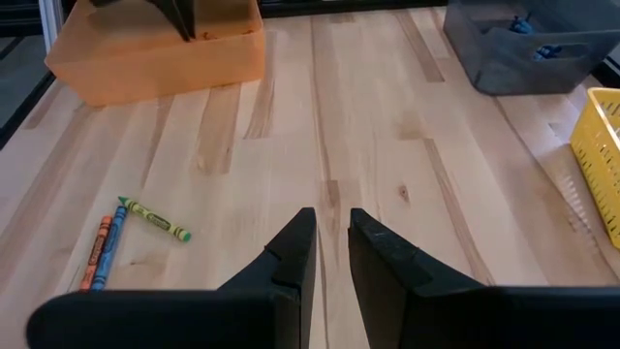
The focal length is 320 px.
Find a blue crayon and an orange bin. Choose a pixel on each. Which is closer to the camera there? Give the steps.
Blue crayon: at (104, 267), depth ≈ 26.3 cm
Orange bin: at (121, 56), depth ≈ 35.8 cm
Compare the depths: 26.3 < 35.8
Closer: blue crayon
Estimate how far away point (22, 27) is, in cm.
52.5
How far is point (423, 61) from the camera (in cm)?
43.1
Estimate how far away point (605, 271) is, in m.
0.245
